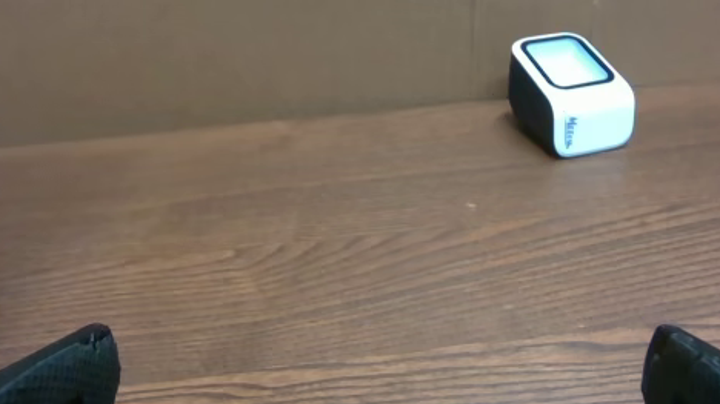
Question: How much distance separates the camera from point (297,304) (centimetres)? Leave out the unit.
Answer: 35.2

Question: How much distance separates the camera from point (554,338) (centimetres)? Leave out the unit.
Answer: 30.6

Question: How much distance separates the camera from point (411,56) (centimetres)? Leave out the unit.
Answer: 59.8

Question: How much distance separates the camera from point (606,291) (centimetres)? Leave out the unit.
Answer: 33.5

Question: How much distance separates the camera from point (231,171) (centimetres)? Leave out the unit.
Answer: 52.4

